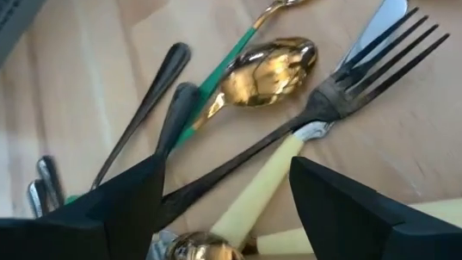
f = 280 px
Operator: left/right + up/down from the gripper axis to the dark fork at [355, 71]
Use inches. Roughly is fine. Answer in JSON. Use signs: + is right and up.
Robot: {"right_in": 3, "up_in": 1}
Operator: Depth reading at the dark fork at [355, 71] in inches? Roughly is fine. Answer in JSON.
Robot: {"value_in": 6}
